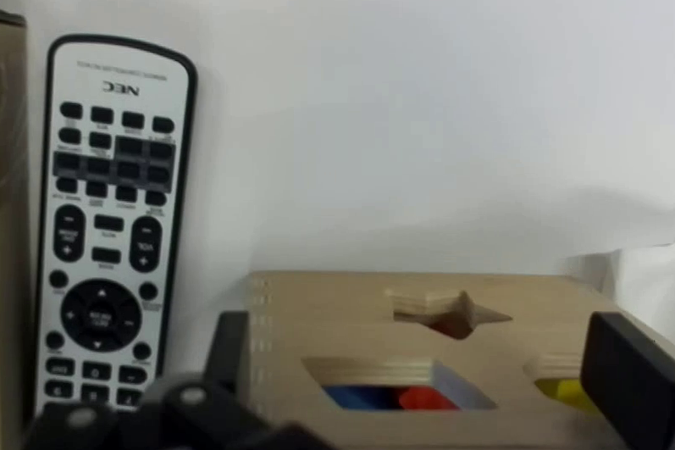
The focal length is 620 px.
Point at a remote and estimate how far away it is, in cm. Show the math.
Pixel: (117, 204)
Edge pixels: (42, 221), (179, 228)
Size in the image = √((179 - 42)² + (228 - 221)²) = 137 px
Real size ≈ 4.7 cm
Distance from the camera = focal length × real size / size in the image = 620 × 4.7 / 137 = 21.3 cm
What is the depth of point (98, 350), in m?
0.233
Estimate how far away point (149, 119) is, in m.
0.210
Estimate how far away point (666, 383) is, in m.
0.126
